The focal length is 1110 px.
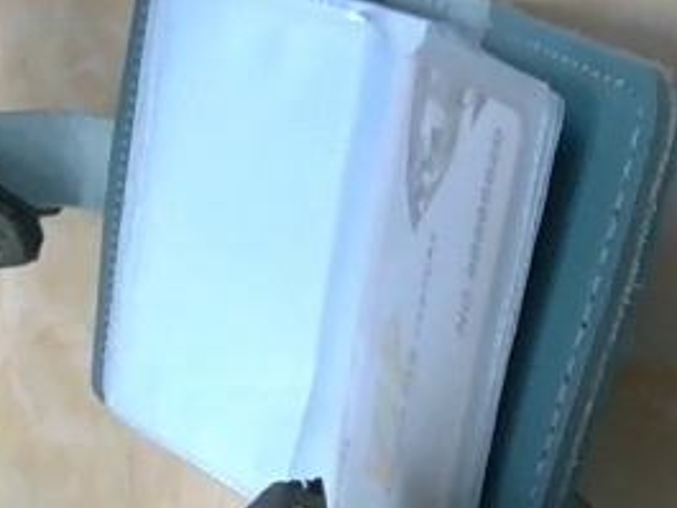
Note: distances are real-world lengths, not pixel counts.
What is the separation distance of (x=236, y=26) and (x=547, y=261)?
10.0 cm

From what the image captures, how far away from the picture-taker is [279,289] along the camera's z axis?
0.20 m

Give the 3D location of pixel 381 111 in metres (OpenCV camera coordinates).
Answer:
(0.007, -0.021, 0.170)

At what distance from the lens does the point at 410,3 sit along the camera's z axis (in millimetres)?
172

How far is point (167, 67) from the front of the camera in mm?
217

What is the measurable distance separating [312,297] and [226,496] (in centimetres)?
6.6

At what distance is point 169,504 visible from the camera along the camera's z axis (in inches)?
10.18

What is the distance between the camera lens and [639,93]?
10.9 cm

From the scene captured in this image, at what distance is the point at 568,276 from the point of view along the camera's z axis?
0.12 metres

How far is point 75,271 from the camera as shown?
29.2 cm

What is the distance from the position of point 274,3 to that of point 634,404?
3.61 inches

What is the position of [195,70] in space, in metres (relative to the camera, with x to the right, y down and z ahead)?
(-0.026, -0.033, 0.211)

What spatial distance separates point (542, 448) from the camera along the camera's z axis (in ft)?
0.39

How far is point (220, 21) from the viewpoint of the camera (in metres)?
0.20

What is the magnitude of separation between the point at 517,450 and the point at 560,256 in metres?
0.02

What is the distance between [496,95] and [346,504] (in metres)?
0.08

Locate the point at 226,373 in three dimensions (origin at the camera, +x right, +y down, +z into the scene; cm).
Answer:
(-2.1, 2.3, 21.6)
